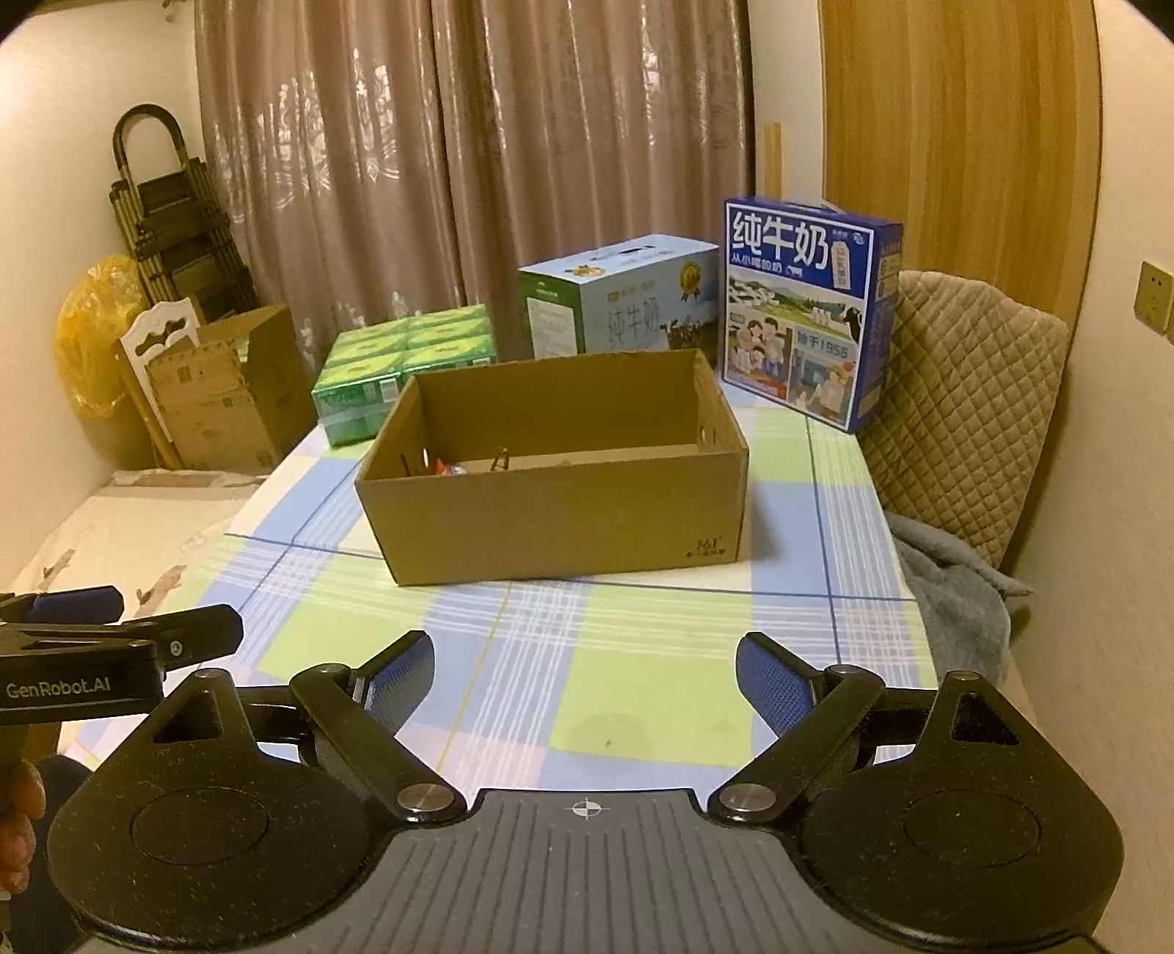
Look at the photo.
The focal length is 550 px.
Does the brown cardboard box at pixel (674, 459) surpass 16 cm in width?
Yes.
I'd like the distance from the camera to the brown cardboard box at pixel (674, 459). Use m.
0.435 m.
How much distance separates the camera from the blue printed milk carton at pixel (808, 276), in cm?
60.4 cm.
